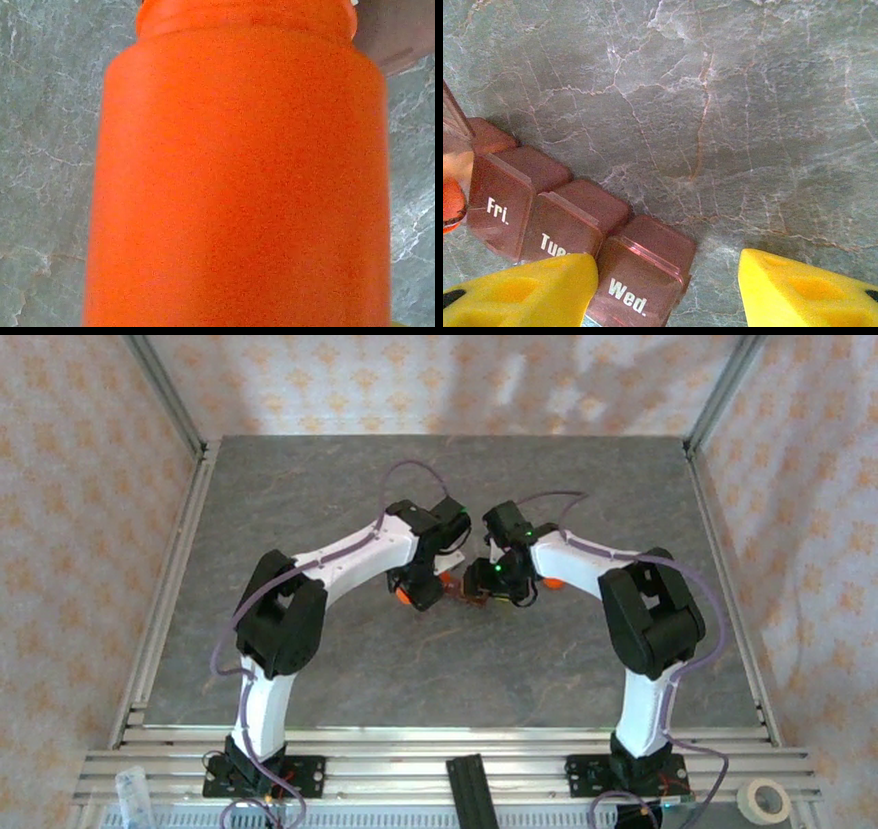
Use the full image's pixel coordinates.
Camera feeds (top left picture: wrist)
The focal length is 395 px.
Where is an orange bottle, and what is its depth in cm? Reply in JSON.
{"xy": [232, 219], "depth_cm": 5.5}
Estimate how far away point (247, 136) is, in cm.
5.6
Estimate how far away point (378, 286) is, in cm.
6.2
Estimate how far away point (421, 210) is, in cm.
12.6
